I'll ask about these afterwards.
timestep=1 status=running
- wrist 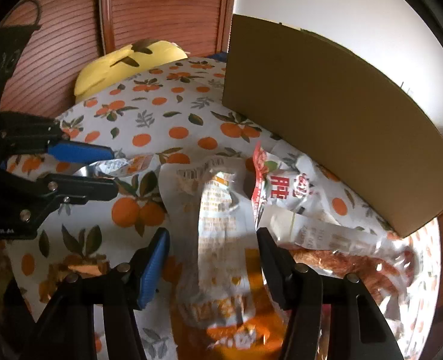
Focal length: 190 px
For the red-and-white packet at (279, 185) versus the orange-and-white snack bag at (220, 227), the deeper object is the red-and-white packet.
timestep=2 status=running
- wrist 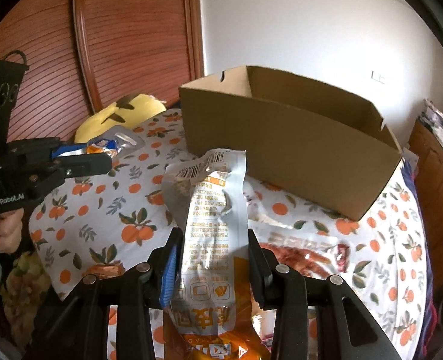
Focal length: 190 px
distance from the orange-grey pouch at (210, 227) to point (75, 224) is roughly 235 millimeters
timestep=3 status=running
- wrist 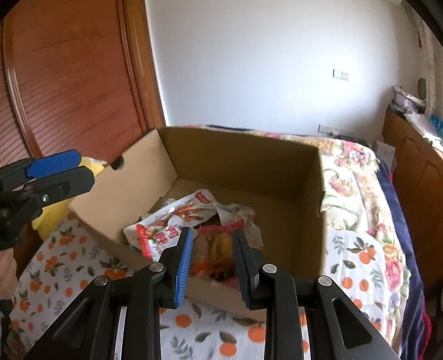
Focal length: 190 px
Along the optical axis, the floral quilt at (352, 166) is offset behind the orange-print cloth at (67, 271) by 608 millimeters.
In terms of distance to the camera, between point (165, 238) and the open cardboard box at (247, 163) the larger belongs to the open cardboard box at (247, 163).
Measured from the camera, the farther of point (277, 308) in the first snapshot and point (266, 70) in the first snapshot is point (266, 70) in the first snapshot.
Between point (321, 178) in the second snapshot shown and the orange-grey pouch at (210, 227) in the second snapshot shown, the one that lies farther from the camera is point (321, 178) in the second snapshot shown.
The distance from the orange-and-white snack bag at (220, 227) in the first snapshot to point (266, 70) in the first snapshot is 152 millimeters.
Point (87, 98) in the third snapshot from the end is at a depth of 219 millimeters.
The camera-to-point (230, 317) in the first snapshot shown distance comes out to 70 millimeters.
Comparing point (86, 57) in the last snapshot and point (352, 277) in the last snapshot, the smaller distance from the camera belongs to point (352, 277) in the last snapshot.
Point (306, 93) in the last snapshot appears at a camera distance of 1506 millimeters.
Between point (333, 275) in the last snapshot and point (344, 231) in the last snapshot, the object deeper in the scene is point (344, 231) in the last snapshot.
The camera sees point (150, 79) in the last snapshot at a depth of 1708 millimeters.
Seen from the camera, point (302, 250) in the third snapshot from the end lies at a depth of 108 millimeters.
